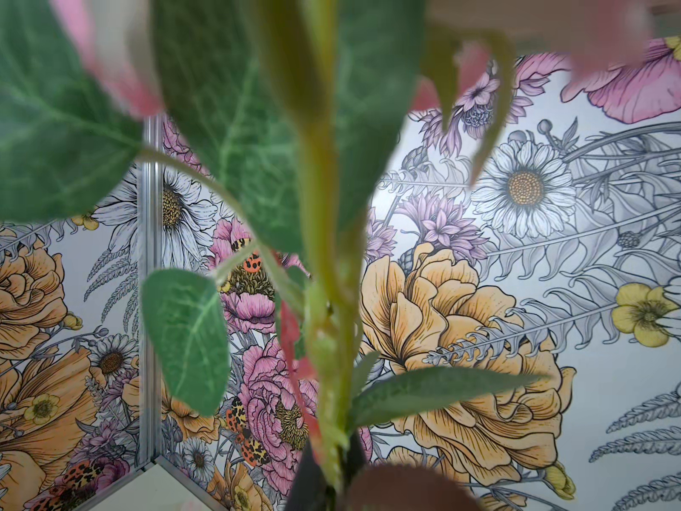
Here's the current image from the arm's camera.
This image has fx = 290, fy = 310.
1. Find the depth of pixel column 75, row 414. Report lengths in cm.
The depth is 63.5cm.
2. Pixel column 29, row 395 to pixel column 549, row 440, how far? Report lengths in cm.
Straight line: 94.9cm.
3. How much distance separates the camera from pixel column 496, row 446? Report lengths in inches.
Somewhere near 16.6in.
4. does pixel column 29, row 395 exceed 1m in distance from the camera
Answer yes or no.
No
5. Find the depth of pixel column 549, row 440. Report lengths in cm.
It's 39.4cm away.
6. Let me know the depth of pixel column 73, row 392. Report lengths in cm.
I'd estimate 62.8cm.
